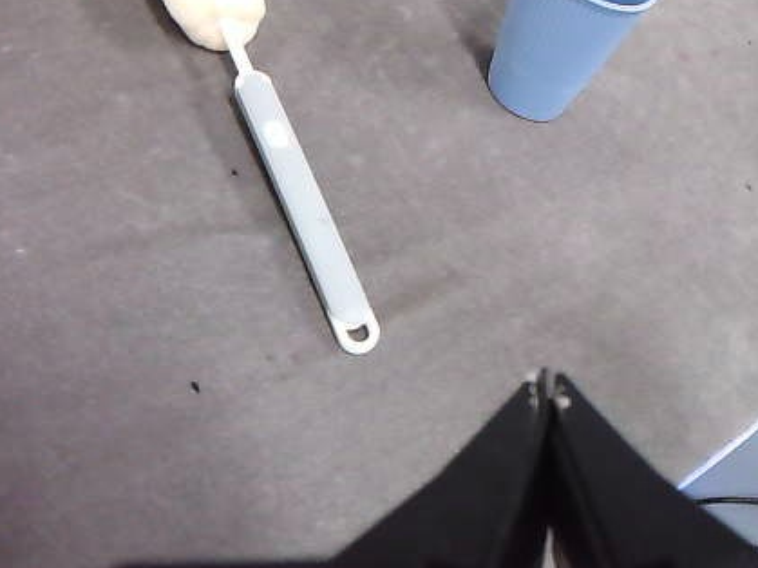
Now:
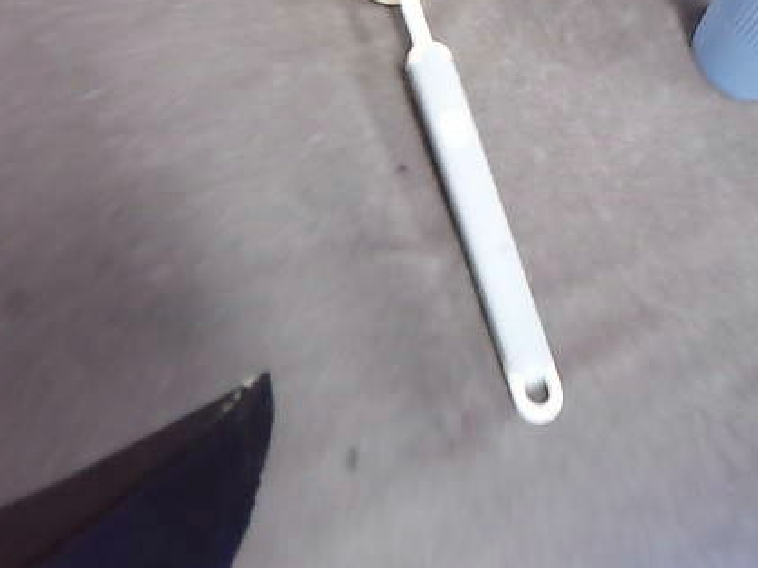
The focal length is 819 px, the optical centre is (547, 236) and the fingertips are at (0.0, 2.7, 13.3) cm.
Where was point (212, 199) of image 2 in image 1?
[65, 197]
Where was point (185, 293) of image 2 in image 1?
[44, 267]
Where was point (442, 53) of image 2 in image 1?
[262, 79]
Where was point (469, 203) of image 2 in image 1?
[292, 192]
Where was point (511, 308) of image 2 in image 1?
[333, 271]
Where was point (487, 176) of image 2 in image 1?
[308, 172]
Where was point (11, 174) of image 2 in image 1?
out of view
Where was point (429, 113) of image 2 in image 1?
[254, 124]
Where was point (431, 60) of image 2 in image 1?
[253, 84]
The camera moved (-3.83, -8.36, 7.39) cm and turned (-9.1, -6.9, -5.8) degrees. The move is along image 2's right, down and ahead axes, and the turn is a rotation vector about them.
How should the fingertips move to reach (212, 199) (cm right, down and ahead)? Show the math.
Match in image 1: (65, 197)
Lens distortion: small
With the camera's turn undone = (65, 197) rotated by (9.1, 6.9, 5.8) degrees = (192, 29)
Shift in y = 29 − 199 = -170 px
Pixels from centre = 29 − 236 = -207 px
Depth = (focal length × move down − pixels from centre × move ahead) / shift = (819 × (-8.36) − (-207) × 7.39) / (-170) = (-6846.84 − (-1529.73)) / (-170) = -5317.11 / (-170) = 31.3 cm
Right of the camera = (x − centre x) × depth / focal length = (212 − 547) × 31.3 / 819 = -12.8 cm
Down from the camera = (y − centre y) × depth / focal length = (199 − 236) × 31.3 / 819 = -1.4 cm
From the fingertips = (right, down, depth) − fingertips = (-12.8, -1.4, 31.3) − (0.0, 2.7, 13.3) = (-12.8, -4.1, 18.0) cm
Between the fingers? no
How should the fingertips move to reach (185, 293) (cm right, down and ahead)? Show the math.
Match in image 1: (44, 267)
Lens distortion: small
With the camera's turn undone = (44, 267) rotated by (9.1, 6.9, 5.8) degrees = (172, 95)
Shift in y = 95 − 293 = -198 px
Pixels from centre = 95 − 236 = -141 px
Depth = (focal length × move down − pixels from centre × move ahead) / shift = (819 × (-8.36) − (-141) × 7.39) / (-198) = (-6846.84 − (-1041.99)) / (-198) = -5804.85 / (-198) = 29.3 cm
Right of the camera = (x − centre x) × depth / focal length = (185 − 547) × 29.3 / 819 = -13.0 cm
Down from the camera = (y − centre y) × depth / focal length = (293 − 236) × 29.3 / 819 = 2.0 cm
From the fingertips = (right, down, depth) − fingertips = (-13.0, 2.0, 29.3) − (0.0, 2.7, 13.3) = (-13.0, -0.7, 16.0) cm
Between the fingers? no
